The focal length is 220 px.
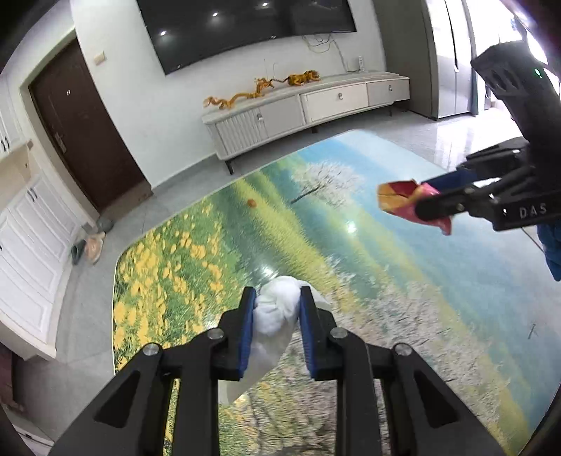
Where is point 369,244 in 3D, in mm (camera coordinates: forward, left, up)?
(216, -98, -9)

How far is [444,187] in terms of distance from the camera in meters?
0.109

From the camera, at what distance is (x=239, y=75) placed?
46.95 inches

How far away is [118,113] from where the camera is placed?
3.317 feet

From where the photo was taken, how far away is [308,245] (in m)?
0.238

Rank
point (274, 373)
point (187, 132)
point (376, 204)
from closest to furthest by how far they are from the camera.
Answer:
point (274, 373) → point (376, 204) → point (187, 132)

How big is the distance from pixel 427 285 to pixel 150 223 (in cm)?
153.9

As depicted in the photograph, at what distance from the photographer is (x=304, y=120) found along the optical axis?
1.337 meters

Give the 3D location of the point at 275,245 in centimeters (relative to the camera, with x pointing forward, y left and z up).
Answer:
(25.1, 0.3, -1.0)

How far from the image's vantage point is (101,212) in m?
1.875

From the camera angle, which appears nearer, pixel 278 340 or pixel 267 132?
pixel 278 340

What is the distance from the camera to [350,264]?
0.682ft

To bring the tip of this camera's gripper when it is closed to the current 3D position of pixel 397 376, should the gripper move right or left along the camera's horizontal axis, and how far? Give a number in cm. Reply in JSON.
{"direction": "right", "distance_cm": 4.0}

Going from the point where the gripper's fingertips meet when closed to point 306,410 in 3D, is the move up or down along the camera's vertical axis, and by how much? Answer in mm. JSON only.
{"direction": "down", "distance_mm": 102}

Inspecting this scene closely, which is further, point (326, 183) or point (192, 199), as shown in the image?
point (192, 199)

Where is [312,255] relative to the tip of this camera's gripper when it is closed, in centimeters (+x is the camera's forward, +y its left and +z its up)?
(9.6, -3.7, 1.4)

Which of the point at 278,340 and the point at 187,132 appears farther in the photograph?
the point at 187,132

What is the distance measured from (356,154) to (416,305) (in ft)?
0.885

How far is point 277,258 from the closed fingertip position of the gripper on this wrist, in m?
0.107

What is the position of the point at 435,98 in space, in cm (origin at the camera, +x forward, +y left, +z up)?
(120.1, -137.9, 121.1)

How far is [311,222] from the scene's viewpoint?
0.849 feet

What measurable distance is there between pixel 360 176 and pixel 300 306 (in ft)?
0.835

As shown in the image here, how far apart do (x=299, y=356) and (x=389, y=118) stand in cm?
201.3

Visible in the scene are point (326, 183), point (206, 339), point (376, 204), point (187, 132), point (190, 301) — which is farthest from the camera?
point (187, 132)

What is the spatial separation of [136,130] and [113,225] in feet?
2.869

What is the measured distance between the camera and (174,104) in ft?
3.811

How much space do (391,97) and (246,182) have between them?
1858 millimetres
